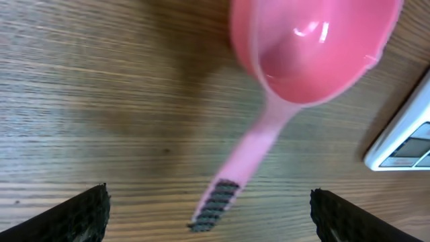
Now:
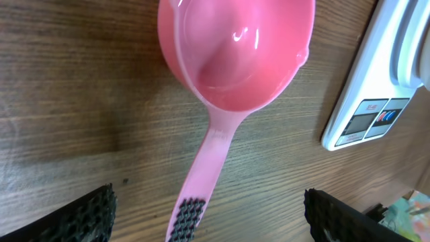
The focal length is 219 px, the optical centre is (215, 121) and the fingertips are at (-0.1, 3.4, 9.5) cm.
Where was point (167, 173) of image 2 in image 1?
[206, 153]
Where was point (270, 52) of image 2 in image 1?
[337, 49]
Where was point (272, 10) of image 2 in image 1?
[347, 7]
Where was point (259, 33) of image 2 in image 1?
[327, 29]
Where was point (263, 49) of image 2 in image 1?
[329, 46]
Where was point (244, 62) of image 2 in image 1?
[306, 56]
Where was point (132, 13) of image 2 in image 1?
out of view
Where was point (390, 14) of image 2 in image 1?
out of view
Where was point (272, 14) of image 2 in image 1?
[346, 11]
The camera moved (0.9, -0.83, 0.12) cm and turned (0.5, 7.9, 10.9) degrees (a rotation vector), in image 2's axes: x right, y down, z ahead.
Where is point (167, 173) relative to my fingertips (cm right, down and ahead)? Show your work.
Match in image 1: (206, 153)
Lens distortion: small
Corrected for the turn = (206, 153) rotated by (-0.5, -7.9, -10.9) degrees = (182, 159)
Shift in x = 182 - 167 = 15 px
Pixels from centre = 182 - 215 = -33 px
Depth = (focal length * move right - pixels from centre * move ahead) / shift = (219 * 0.9 - (-33) * 0.12) / 15 = (197.1 - (-3.96)) / 15 = 201.06 / 15 = 13.4 cm
Right of the camera = (x - centre x) * depth / focal length = (167 - 215) * 13.4 / 219 = -2.9 cm
Down from the camera = (y - centre y) * depth / focal length = (173 - 121) * 13.4 / 219 = 3.2 cm
From the fingertips = (right, down, depth) - fingertips = (-2.9, 3.2, 13.4) - (-0.1, 3.4, 9.5) = (-2.8, -0.2, 3.9) cm
Is that point where the fingertips would close? no
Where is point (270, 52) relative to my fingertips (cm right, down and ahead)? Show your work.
Match in image 1: (337, 49)
Lens distortion: small
Corrected for the turn = (337, 49) rotated by (-0.5, -7.9, -10.9) degrees = (286, 38)
Shift in x = 286 - 270 = 16 px
Pixels from centre = 286 - 215 = 71 px
Depth = (focal length * move right - pixels from centre * move ahead) / shift = (219 * 0.9 - 71 * 0.12) / 16 = (197.1 - 8.52) / 16 = 188.58 / 16 = 11.8 cm
Right of the camera = (x - centre x) * depth / focal length = (270 - 215) * 11.8 / 219 = 3.0 cm
Down from the camera = (y - centre y) * depth / focal length = (52 - 121) * 11.8 / 219 = -3.7 cm
From the fingertips = (right, down, depth) - fingertips = (3.0, -3.7, 11.8) - (-0.1, 3.4, 9.5) = (3.1, -7.1, 2.3) cm
Is that point where the fingertips would close? no
